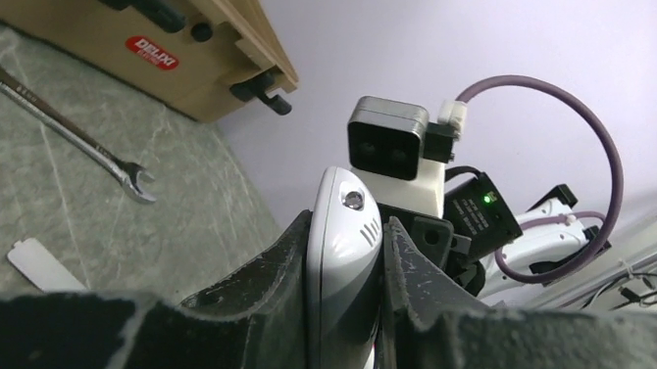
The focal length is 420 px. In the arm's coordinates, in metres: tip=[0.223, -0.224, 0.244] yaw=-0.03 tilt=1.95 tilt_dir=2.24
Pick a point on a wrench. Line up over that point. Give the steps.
Wrench: at (11, 87)
Spot straight below the gripper: below the image
Gap right in the image ~ -0.210 m
Gap up in the image ~ 0.210 m
Image right, in the arm's axes = (cos(yaw), sin(yaw)) = (cos(-0.03), sin(-0.03)) = (1.000, -0.030)
Image up, in the arm's axes = (-sin(yaw), cos(yaw)) = (0.030, 1.000)
Move = gap right * image right + gap up * image up = -0.210 * (1.000, -0.030) + 0.210 * (0.030, 1.000) = (-0.204, 0.216) m
Goal = tip + move = (0.223, -0.224) + (-0.204, 0.216) = (0.019, -0.008) m
Distance to move = sqrt((-0.204)**2 + 0.216**2) = 0.297 m
Lined up before moving (within 0.02 m)? 0.297 >= 0.02, so no
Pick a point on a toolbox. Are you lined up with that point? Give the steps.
Toolbox: at (140, 1)
Spot straight below the gripper: below the image
Gap right in the image ~ -0.212 m
Gap up in the image ~ 0.213 m
Image right, in the arm's axes = (cos(yaw), sin(yaw)) = (cos(-0.03), sin(-0.03)) = (1.000, -0.030)
Image up, in the arm's axes = (-sin(yaw), cos(yaw)) = (0.030, 1.000)
Move = gap right * image right + gap up * image up = -0.212 * (1.000, -0.030) + 0.213 * (0.030, 1.000) = (-0.206, 0.219) m
Goal = tip + move = (0.223, -0.224) + (-0.206, 0.219) = (0.017, -0.005) m
Distance to move = sqrt((-0.206)**2 + 0.219**2) = 0.301 m
Lined up (within 0.02 m)? 0.301 >= 0.02, so no
